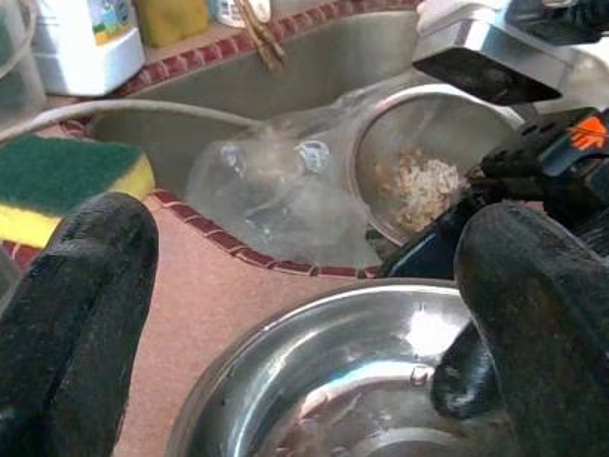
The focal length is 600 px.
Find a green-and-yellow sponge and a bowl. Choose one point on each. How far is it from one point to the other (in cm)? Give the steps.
Green-and-yellow sponge: pixel (18, 190), depth ≈ 31.1 cm
Bowl: pixel (424, 123), depth ≈ 56.9 cm
Offset in the image plane ≈ 28.8 cm
Depth offset = 56.9 - 31.1 = 25.8 cm
Straight-line distance = √(offset in the image plane² + depth offset²) = √(28.8² + 25.8²) = 38.7 cm
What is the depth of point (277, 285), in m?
0.26
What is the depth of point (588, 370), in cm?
6.7
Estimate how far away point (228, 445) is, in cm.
17.6
